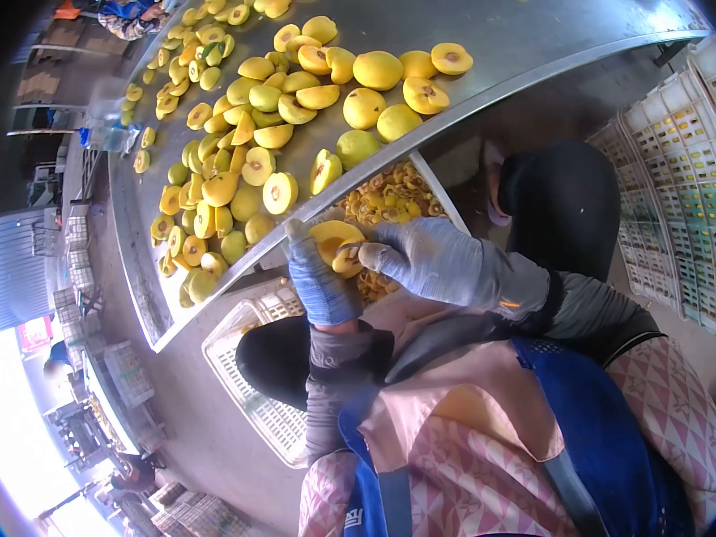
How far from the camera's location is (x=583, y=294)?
0.703 feet

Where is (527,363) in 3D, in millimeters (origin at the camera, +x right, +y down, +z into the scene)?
(137, 77, 183)

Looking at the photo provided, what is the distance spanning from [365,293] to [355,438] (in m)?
0.520

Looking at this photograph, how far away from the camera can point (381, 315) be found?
1.667 ft

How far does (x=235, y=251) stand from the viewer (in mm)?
472

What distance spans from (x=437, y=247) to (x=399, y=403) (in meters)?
0.147

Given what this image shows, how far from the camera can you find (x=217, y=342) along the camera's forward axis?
0.836 m

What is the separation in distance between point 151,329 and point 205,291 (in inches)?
16.48

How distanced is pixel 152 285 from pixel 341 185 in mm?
709

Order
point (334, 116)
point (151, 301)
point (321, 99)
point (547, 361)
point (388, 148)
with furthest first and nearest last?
1. point (151, 301)
2. point (334, 116)
3. point (321, 99)
4. point (388, 148)
5. point (547, 361)

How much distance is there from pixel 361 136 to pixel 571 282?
12.89 inches

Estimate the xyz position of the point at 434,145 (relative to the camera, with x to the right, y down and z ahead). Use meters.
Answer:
(0.208, -0.341, 0.682)

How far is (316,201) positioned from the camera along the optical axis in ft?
1.214

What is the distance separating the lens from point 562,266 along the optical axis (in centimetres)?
24.2

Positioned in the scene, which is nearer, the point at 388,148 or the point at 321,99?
the point at 388,148

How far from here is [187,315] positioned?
0.524m

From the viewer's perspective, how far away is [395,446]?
20.6cm

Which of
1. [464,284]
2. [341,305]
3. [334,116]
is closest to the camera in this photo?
[464,284]

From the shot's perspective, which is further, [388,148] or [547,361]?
[388,148]

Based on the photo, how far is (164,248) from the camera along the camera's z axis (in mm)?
605

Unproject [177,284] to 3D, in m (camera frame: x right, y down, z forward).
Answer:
(-0.443, 0.035, 0.568)

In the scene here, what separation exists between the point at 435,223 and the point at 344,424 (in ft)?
0.733
